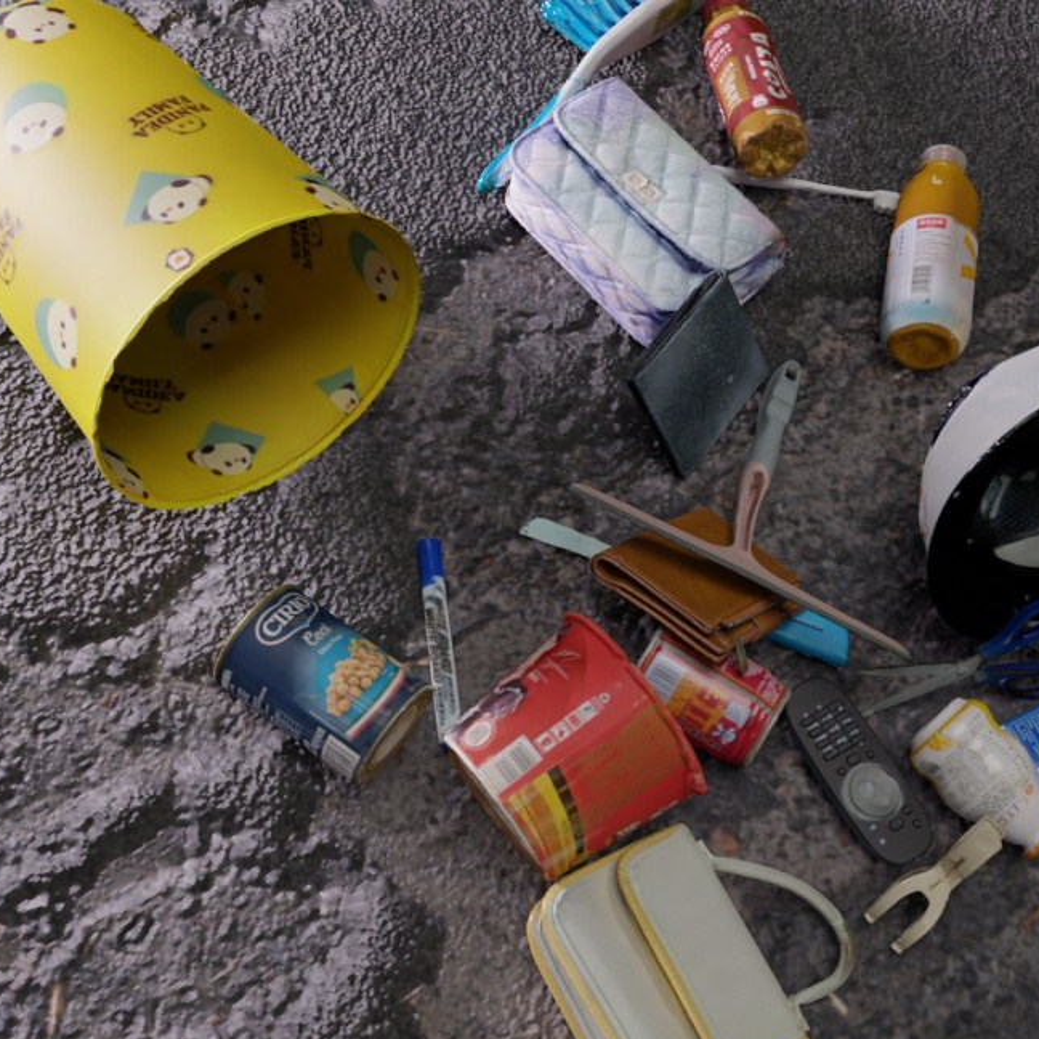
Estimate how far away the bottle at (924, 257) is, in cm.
113.5
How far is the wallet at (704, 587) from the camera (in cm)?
95.6
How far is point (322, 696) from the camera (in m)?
0.856
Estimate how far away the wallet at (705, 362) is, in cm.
103.7
